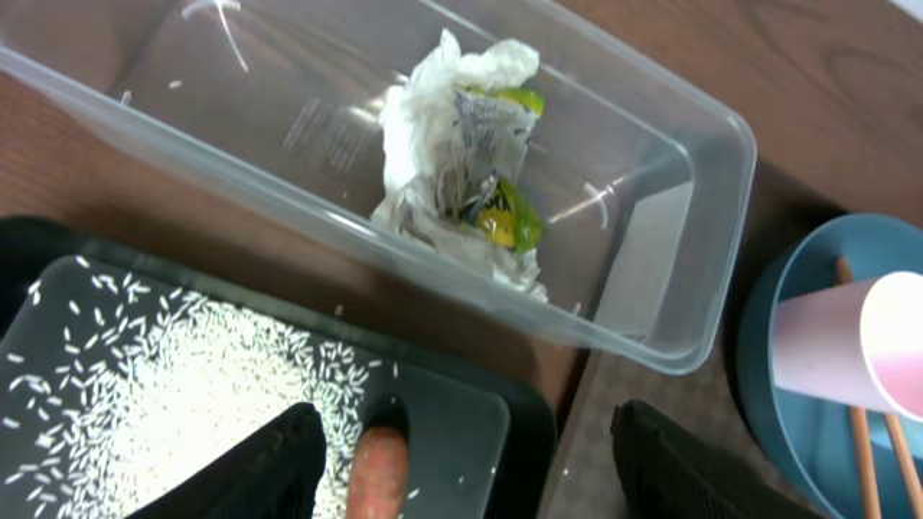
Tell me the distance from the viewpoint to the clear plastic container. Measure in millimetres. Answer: 289 mm
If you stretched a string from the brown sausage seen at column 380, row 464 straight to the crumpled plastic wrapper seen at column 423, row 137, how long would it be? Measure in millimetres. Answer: 162 mm
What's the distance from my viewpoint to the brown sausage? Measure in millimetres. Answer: 219 mm
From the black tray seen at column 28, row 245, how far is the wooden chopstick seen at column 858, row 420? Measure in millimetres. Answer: 456 mm
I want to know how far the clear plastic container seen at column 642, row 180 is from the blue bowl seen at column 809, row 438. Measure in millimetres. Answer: 213 mm
